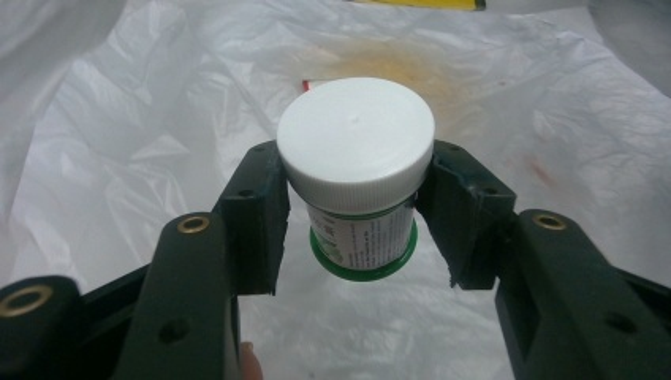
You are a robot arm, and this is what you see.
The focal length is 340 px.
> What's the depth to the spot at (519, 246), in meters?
about 0.061 m
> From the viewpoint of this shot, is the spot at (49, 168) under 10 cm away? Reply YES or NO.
NO
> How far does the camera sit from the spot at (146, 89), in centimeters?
about 23.5 cm
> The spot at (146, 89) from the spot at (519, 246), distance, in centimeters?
about 25.1 cm
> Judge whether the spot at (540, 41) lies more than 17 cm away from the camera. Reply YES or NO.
YES
